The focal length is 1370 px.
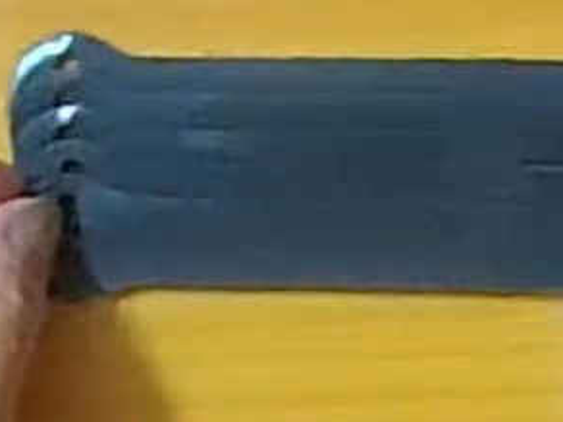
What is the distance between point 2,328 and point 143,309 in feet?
0.150

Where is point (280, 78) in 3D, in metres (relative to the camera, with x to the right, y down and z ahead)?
(0.000, -0.029, 0.300)

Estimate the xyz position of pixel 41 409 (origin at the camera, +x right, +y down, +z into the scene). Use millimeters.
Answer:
(-51, 42, 297)

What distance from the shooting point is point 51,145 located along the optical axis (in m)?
0.295

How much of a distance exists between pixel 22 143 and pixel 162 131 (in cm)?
3.0

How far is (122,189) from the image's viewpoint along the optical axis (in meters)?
0.294

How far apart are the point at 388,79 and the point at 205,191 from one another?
0.047 metres

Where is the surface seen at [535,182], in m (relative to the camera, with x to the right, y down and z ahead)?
(0.055, -0.006, 0.296)

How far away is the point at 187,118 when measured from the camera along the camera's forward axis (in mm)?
298

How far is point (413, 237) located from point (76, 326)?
2.96 inches

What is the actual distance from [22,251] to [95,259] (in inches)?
0.94

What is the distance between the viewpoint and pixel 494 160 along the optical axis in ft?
0.975

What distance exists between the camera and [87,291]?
29.7 centimetres

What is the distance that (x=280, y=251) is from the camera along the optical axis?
0.300m

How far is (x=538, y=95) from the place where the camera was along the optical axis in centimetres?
29.6

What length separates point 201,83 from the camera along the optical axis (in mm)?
298

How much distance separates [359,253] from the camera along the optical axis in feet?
0.987

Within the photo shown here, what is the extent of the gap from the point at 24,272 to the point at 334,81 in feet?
0.262
